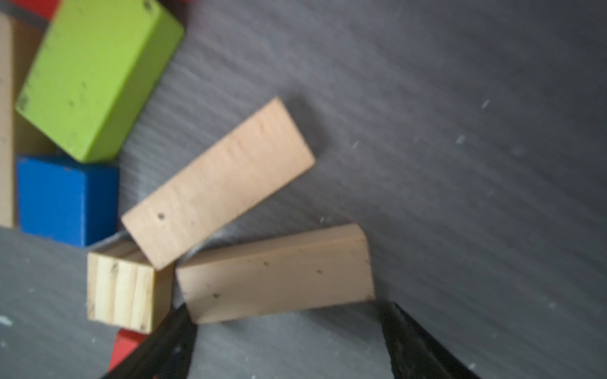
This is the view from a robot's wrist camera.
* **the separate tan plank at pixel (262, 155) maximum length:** 0.076 m
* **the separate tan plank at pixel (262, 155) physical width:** 0.024 m
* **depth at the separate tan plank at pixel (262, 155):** 0.074 m
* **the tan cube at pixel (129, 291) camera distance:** 0.090 m
